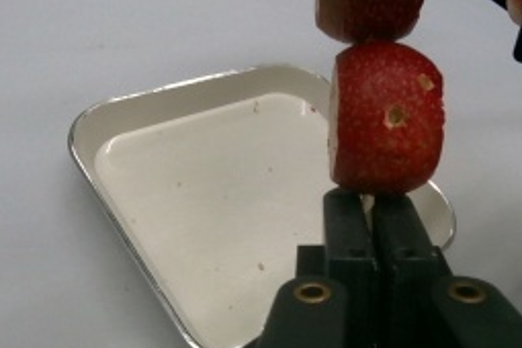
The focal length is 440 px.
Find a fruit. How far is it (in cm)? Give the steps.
Position in the image: (387, 80)
Edge pixels: (385, 41), (385, 193)
Span in the image = 193 − 41 = 152 px
Physical span ≈ 3.2 cm
Distance = focal length × physical span ÷ span in the image = 440 × 3.2 ÷ 152 = 9.3 cm
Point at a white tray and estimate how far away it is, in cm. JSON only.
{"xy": [197, 152], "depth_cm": 22.9}
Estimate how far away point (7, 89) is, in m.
0.224
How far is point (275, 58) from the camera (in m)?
0.308
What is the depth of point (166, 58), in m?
0.275
